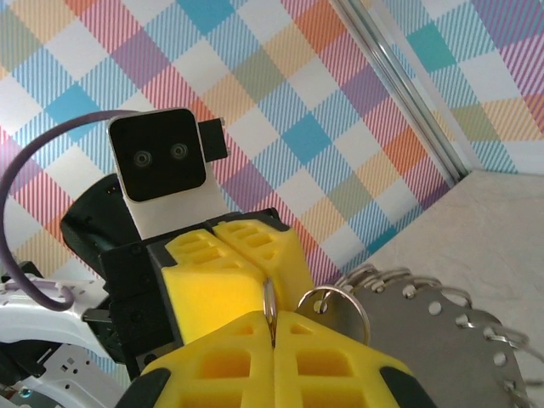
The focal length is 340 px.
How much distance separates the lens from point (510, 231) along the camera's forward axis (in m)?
0.55

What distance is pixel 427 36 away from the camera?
61.2cm

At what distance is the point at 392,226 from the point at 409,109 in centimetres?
28.4

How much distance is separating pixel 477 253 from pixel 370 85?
1.402 feet

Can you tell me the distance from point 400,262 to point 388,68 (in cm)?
42.5

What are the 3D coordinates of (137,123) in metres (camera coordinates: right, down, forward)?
(-0.061, -0.038, 0.156)

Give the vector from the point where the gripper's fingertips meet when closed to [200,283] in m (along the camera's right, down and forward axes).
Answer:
(-0.023, -0.010, 0.014)

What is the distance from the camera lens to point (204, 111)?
0.72m

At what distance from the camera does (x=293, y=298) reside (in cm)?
10.4

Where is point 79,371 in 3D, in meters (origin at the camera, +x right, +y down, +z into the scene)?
(-0.244, 0.216, 0.428)

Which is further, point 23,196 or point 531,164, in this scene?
point 23,196

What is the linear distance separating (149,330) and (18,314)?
10.54 inches

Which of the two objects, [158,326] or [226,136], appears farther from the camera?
[226,136]

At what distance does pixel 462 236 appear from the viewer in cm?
61.2

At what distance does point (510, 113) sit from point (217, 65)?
0.56 m

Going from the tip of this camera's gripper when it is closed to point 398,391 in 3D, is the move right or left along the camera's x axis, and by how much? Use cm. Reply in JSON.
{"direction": "right", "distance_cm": 2.1}

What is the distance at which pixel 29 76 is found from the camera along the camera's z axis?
2.176ft

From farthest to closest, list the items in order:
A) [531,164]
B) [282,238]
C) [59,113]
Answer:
[59,113] → [531,164] → [282,238]

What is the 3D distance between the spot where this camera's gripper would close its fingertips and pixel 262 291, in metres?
0.01

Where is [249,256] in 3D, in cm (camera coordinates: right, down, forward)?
(-0.6, 1.8, 11.5)

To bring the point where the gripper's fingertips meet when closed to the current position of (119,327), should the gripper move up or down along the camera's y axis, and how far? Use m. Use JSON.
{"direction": "down", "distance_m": 0.022}

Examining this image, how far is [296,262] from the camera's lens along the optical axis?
0.12m

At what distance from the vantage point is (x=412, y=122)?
789 mm

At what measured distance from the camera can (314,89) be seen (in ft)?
2.44

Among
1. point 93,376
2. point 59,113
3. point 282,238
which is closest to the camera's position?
point 282,238

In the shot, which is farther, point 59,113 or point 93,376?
point 59,113

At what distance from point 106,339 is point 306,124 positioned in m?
0.60
